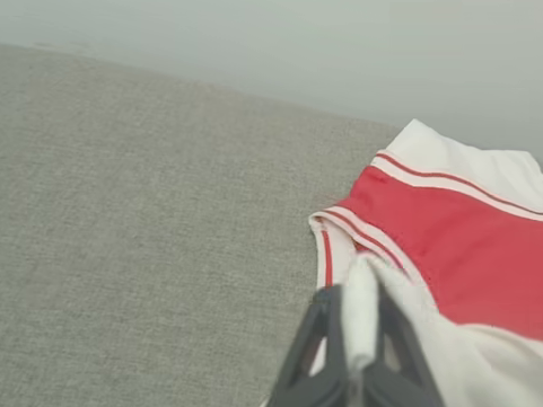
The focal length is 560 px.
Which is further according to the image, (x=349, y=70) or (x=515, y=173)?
(x=349, y=70)

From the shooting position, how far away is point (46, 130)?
0.380 m

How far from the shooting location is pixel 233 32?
611mm

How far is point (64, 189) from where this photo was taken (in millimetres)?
335

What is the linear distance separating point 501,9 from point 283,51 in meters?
0.228

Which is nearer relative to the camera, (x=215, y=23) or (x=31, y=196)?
(x=31, y=196)

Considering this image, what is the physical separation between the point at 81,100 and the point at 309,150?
0.518 feet

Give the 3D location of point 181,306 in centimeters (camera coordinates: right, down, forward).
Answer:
(-4.3, 4.9, 27.6)

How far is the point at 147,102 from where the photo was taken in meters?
0.431

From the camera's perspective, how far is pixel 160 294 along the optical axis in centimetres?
28.1

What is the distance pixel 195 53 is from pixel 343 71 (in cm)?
15.8

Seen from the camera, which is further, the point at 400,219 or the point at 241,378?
the point at 400,219

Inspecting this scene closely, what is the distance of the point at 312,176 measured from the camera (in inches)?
14.77

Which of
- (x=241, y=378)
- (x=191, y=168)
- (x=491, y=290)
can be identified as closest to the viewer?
(x=241, y=378)

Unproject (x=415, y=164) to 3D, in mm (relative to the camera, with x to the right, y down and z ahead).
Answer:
(99, -28, 375)

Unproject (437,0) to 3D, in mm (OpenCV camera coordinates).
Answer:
(163, -202, 546)

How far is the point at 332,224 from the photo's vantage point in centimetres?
32.9

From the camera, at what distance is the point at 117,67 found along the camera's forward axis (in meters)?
0.477

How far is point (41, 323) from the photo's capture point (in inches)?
10.38

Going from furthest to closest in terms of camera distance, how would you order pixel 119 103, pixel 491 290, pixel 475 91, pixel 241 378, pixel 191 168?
pixel 475 91
pixel 119 103
pixel 191 168
pixel 491 290
pixel 241 378

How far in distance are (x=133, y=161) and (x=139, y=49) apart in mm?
320

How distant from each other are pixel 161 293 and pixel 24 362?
2.52 inches

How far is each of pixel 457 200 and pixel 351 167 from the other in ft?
0.264
